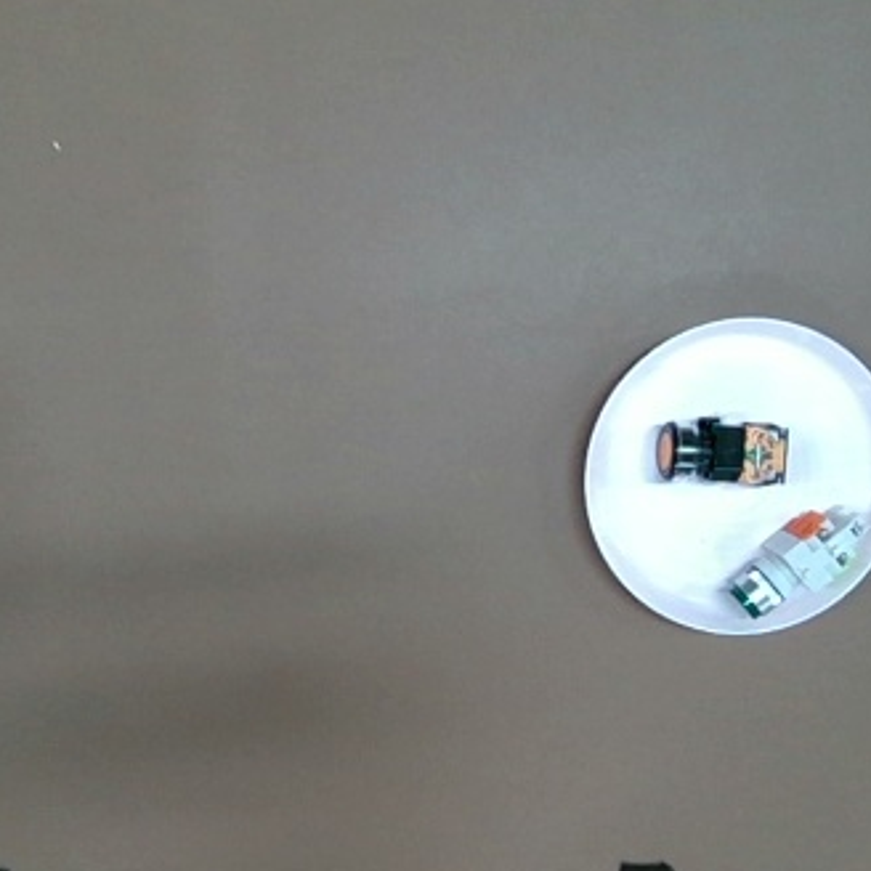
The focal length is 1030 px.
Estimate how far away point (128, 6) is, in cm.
58.3
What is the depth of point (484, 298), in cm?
60.2
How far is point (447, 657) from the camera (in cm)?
63.1
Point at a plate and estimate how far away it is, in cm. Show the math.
Pixel: (675, 540)
Edge pixels: (744, 319), (744, 633)
Size in pixels = 633 - 319 = 314 px
Actual size ≈ 18.3 cm
Distance = focal length · actual size / size in pixels = 1030 · 18.3 / 314 = 60.0 cm
